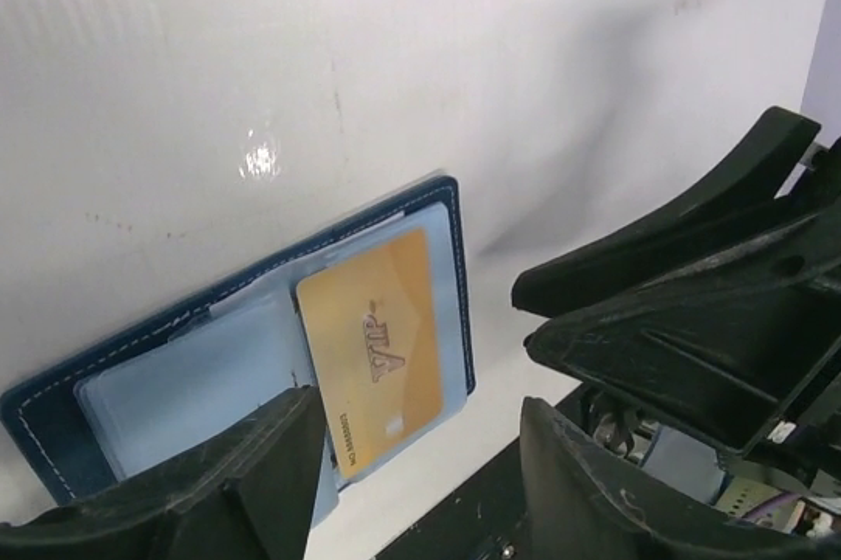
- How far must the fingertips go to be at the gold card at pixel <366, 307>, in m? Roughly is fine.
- ~0.07 m
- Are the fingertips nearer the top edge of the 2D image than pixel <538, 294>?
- no
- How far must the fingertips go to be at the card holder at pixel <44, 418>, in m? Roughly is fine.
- ~0.09 m
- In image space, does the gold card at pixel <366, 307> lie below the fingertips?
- no
